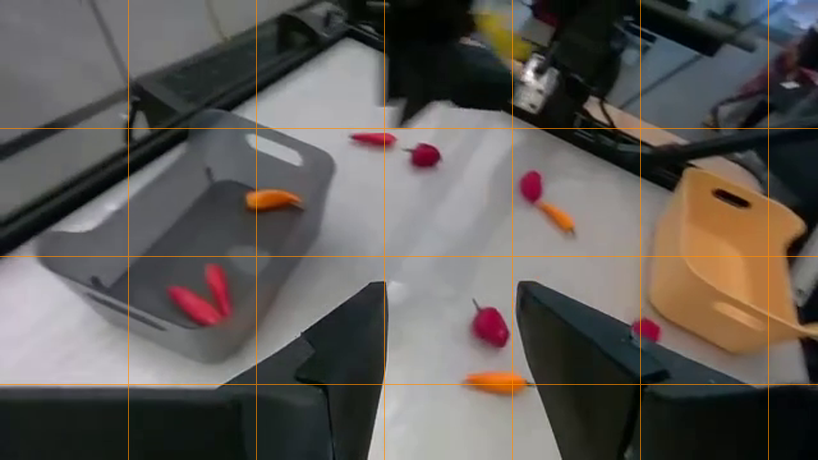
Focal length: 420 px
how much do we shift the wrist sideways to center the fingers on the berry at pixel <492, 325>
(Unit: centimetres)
right 6.2
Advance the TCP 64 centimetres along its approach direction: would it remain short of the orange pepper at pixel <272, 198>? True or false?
false
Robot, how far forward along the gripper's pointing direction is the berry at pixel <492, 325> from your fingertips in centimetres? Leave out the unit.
22.9
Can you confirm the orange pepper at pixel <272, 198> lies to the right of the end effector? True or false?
false
